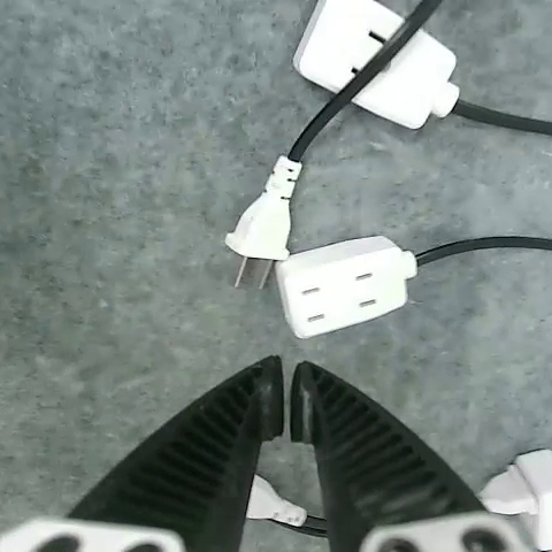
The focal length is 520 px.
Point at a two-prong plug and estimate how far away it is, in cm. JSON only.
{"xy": [260, 232], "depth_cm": 20.2}
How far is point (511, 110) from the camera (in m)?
0.201
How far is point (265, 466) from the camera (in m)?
0.269
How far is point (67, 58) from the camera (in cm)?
17.1
